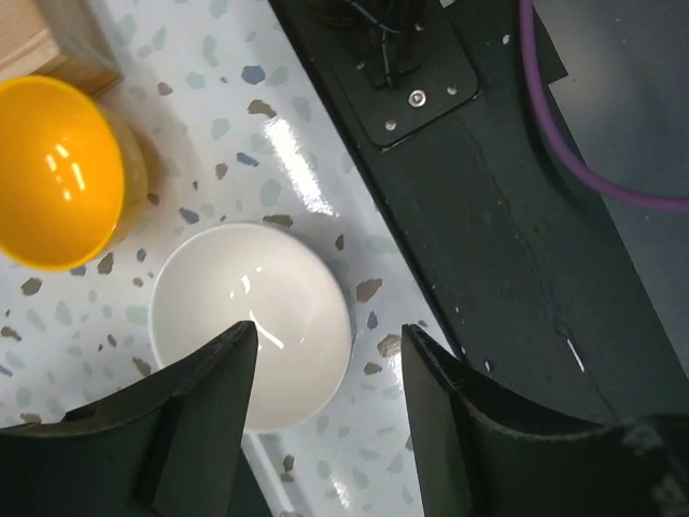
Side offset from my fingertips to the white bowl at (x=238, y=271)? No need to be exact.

7 cm left.

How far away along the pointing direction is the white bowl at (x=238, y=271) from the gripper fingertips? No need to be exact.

11 cm ahead.

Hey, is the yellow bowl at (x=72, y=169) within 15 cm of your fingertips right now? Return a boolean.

False

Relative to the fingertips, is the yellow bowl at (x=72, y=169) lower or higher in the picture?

The yellow bowl at (x=72, y=169) is higher in the picture.

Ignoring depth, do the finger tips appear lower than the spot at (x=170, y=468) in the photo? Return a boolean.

False.

